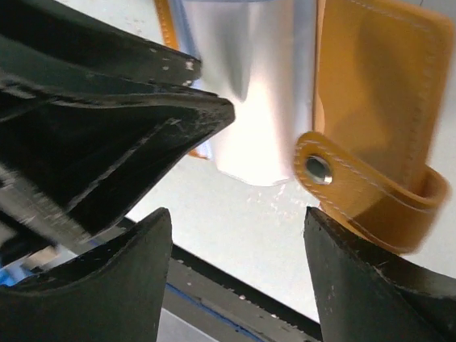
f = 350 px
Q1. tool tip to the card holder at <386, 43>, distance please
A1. 86 mm

